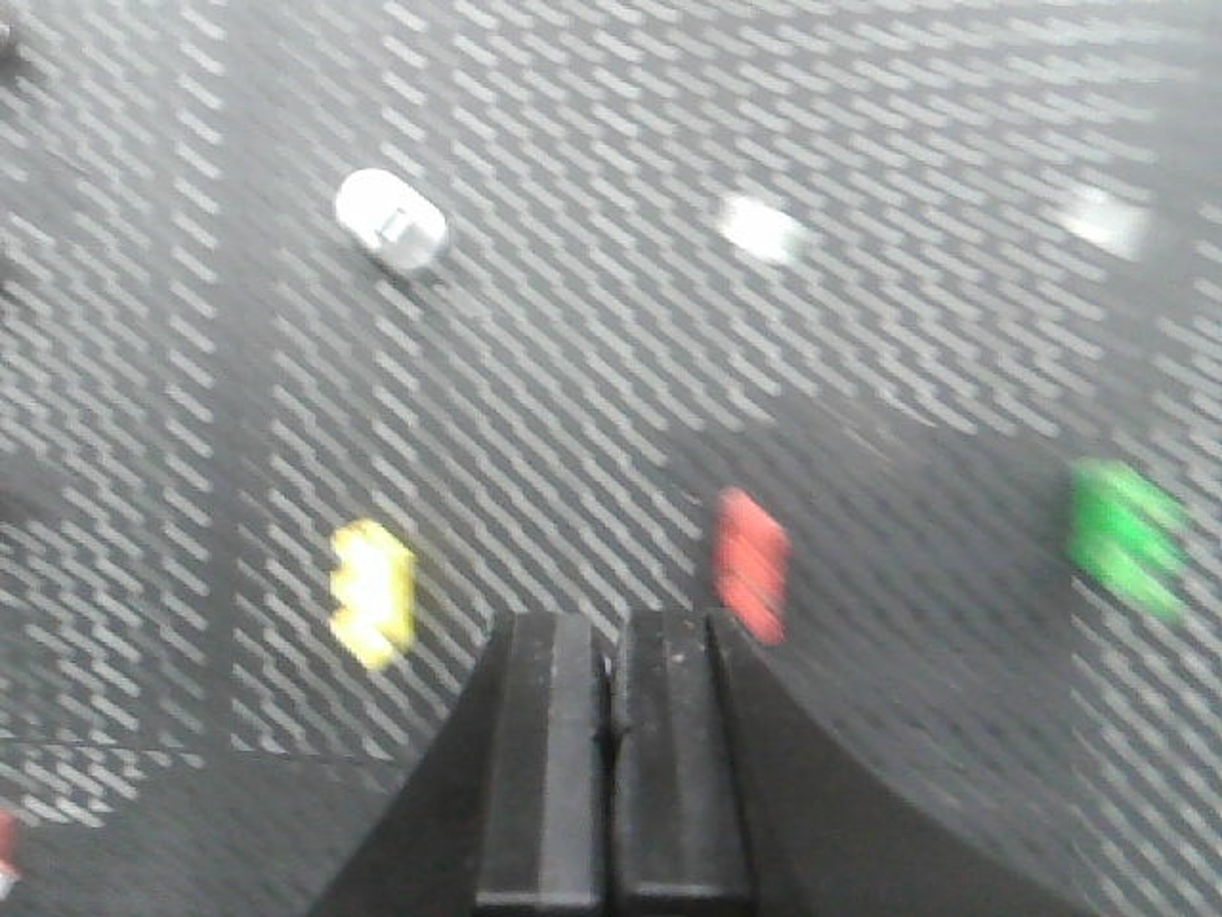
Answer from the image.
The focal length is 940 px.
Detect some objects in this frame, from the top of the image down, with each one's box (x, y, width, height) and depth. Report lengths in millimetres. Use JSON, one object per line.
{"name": "white cylinder", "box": [334, 168, 115, 109], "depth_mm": 413}
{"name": "green block", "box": [1069, 460, 119, 159], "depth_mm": 386}
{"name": "red block", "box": [714, 489, 76, 155], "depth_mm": 399}
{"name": "yellow block", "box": [330, 520, 84, 151], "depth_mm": 405}

